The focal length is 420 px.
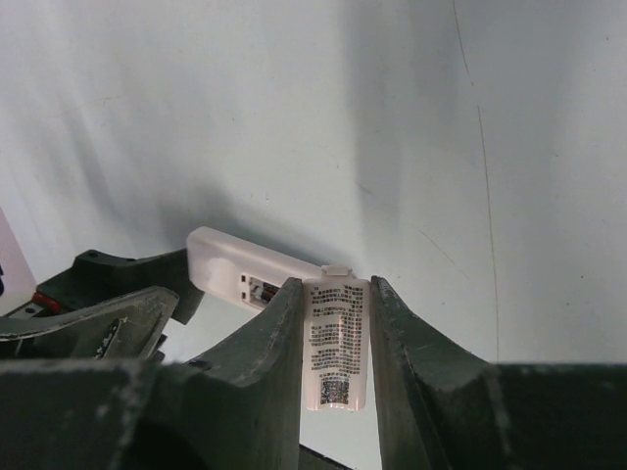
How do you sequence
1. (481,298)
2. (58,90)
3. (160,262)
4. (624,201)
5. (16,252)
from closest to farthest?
1. (624,201)
2. (481,298)
3. (160,262)
4. (58,90)
5. (16,252)

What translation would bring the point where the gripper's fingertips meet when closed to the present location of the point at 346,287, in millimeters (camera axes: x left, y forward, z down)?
(-2, -5, 0)

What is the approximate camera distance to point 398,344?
0.085 metres

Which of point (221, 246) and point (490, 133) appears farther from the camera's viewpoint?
point (221, 246)

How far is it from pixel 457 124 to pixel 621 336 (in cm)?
11.6

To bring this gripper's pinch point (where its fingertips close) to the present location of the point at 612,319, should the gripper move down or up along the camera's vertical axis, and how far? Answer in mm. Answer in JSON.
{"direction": "down", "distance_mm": 19}

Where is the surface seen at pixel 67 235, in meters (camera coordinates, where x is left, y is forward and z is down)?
(0.284, 0.504, 0.001)

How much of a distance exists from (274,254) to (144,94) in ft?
0.494

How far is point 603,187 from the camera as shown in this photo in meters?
0.154

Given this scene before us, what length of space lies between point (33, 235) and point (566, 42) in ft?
2.076

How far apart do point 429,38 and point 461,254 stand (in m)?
0.100

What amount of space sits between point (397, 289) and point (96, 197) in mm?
321

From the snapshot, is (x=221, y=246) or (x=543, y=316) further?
(x=221, y=246)

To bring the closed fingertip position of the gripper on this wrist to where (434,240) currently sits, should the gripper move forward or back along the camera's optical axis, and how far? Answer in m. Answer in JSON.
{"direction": "forward", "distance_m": 0.061}

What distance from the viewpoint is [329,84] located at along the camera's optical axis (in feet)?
0.695

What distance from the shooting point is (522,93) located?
0.160m

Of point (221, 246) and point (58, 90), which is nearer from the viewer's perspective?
point (221, 246)

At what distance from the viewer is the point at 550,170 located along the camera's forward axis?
16.4 cm

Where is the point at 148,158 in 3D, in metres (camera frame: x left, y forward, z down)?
(0.128, 0.337, -0.060)

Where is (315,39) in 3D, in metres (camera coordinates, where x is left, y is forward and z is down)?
(-0.002, 0.207, -0.096)

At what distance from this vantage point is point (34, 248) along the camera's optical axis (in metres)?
0.591

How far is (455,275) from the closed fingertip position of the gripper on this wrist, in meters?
0.088

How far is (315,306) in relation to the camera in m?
0.144

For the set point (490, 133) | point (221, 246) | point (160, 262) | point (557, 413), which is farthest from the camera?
point (160, 262)

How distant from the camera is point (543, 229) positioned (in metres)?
0.175

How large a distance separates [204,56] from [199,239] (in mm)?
122

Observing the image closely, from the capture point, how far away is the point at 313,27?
0.673ft
